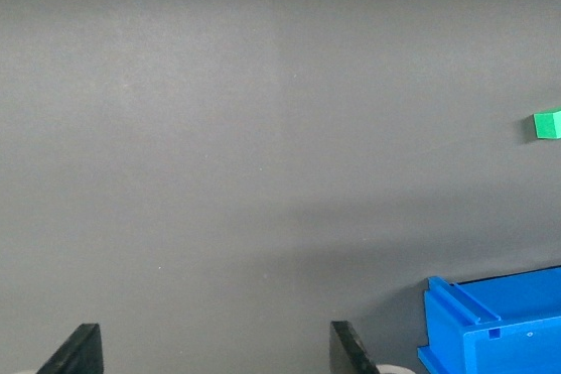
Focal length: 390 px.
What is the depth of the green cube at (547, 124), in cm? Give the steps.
Real span ≈ 3.8 cm
Endpoints: (547, 110), (547, 138)
Span in the image = 138 − 110 = 28 px
Depth = focal length × real span ÷ span in the image = 390 × 3.8 ÷ 28 = 52.9 cm
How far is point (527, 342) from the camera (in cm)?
60.1
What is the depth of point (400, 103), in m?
0.54
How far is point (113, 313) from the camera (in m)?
0.61
